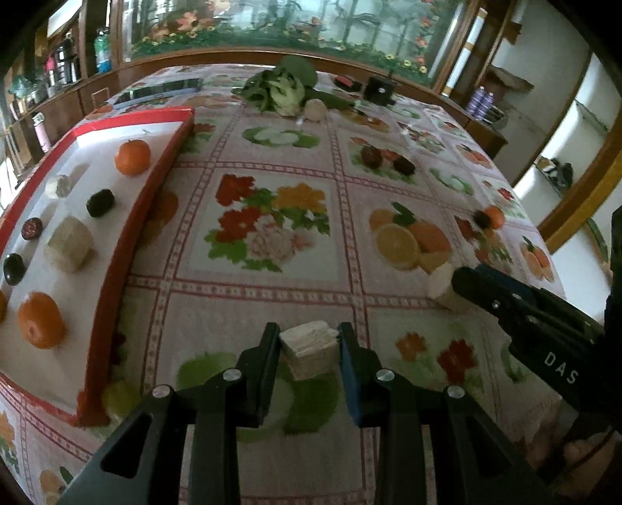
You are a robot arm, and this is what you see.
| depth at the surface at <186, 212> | 15.8 centimeters |
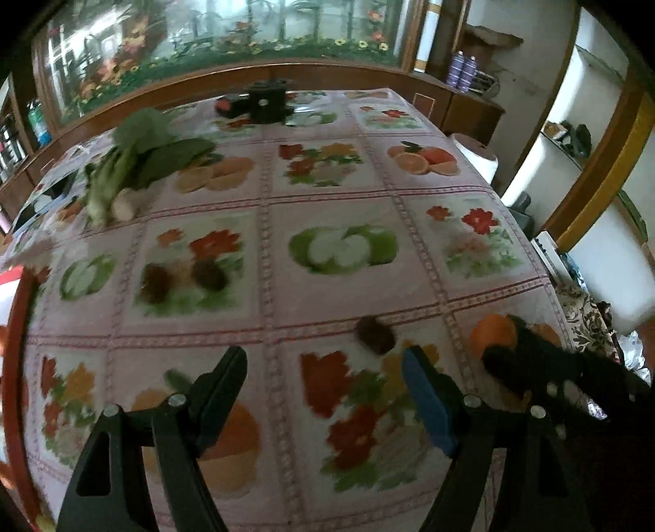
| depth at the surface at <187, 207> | 20.0 centimeters |
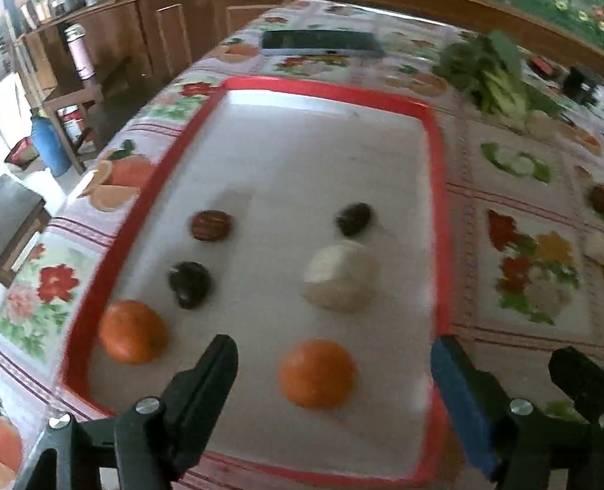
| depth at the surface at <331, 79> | 34.0 centimeters |
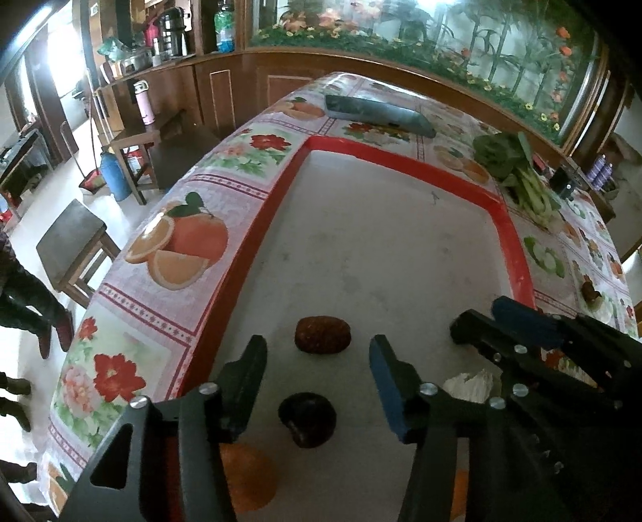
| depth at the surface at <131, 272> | 13.5 centimeters |
